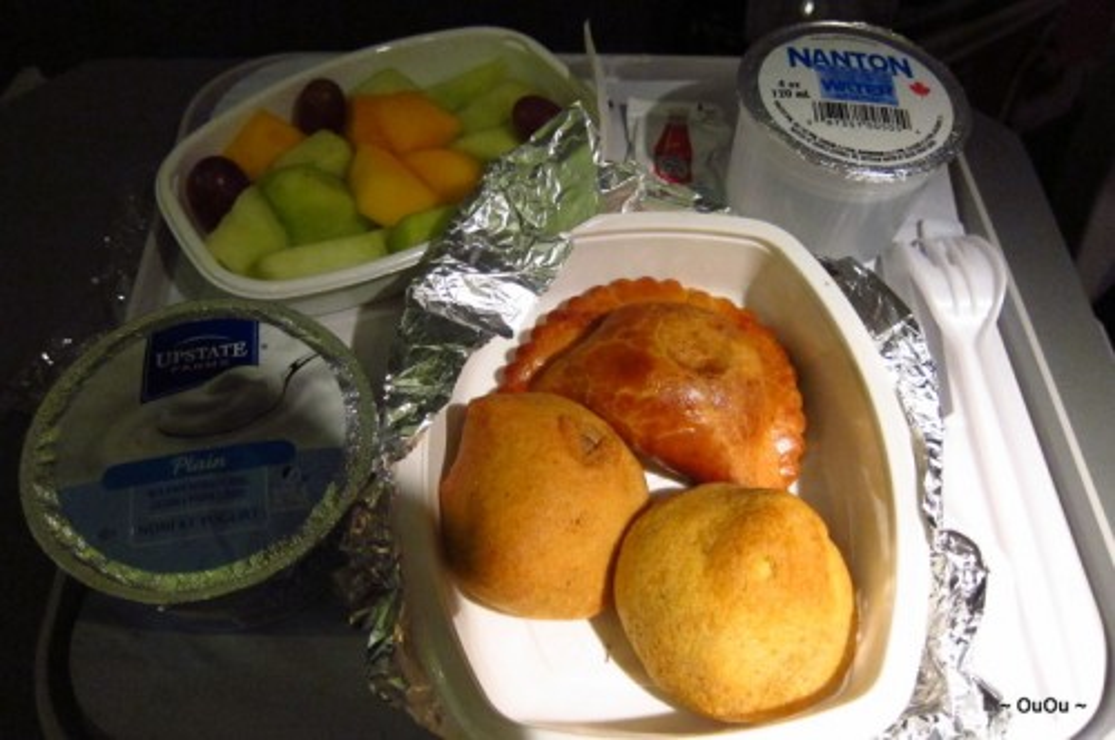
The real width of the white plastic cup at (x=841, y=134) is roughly 71 millimeters.
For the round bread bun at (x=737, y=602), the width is 63 millimeters.
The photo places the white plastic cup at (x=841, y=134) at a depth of 388 millimeters.
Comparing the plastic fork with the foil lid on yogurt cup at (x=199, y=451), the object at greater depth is the plastic fork.
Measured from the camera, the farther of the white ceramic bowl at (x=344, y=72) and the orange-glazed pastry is the white ceramic bowl.
